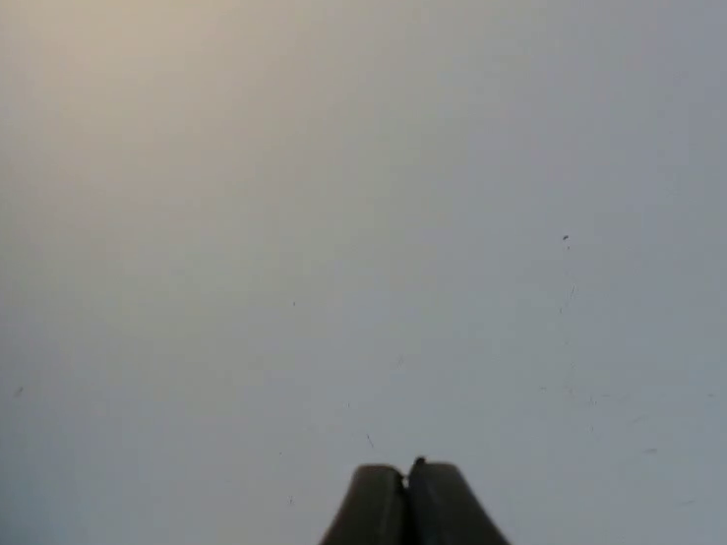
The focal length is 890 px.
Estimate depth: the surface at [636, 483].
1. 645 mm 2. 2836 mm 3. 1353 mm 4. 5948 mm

1. 645 mm

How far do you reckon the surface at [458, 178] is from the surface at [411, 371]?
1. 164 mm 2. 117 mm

1. 164 mm

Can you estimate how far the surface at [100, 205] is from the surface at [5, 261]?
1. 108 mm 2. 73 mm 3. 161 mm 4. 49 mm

3. 161 mm

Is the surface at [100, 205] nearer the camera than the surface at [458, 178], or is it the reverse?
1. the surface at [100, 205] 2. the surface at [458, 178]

2. the surface at [458, 178]

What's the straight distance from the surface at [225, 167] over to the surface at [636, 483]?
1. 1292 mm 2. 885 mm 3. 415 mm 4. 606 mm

3. 415 mm

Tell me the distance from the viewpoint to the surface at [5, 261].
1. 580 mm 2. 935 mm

2. 935 mm

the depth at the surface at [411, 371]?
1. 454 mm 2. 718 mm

2. 718 mm

